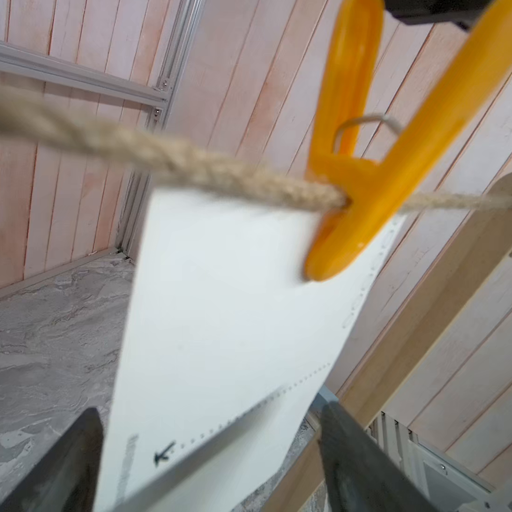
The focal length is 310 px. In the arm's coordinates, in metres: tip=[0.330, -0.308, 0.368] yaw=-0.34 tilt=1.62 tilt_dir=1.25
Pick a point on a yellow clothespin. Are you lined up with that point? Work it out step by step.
Yellow clothespin: pixel (377, 170)
Spot straight below the gripper: (212, 415)
Offset right in the picture ≈ 0.009 m
Offset up in the picture ≈ -0.004 m
Picture right, in the arm's axes = (cos(yaw), sin(yaw)) = (cos(-0.34), sin(-0.34)) = (0.943, -0.333)
Picture up, in the arm's axes = (-sin(yaw), cos(yaw)) = (0.333, 0.943)
Move = offset right * picture right + offset up * picture up = 0.009 * (0.943, -0.333) + (-0.004) * (0.333, 0.943) = (0.007, -0.007) m
Target = tip + move = (0.330, -0.308) + (0.007, -0.007) = (0.337, -0.315) m
Length of the move = sqrt(0.007^2 + (-0.007)^2) = 0.010 m
Lined up (within 0.02 m)? 0.010 < 0.02, so yes
